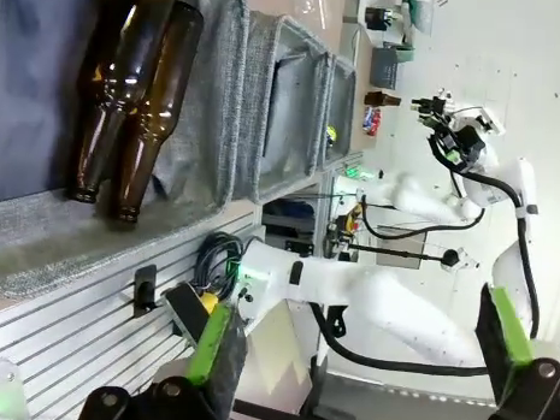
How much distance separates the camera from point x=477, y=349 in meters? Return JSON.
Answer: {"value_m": 0.86}
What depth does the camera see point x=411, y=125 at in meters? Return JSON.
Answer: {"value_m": 3.26}
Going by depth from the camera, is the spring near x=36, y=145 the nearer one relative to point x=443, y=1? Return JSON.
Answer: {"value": null}
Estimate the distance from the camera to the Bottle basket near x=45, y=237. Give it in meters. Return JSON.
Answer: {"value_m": 0.28}
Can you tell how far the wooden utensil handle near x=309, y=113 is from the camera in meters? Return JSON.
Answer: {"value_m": null}
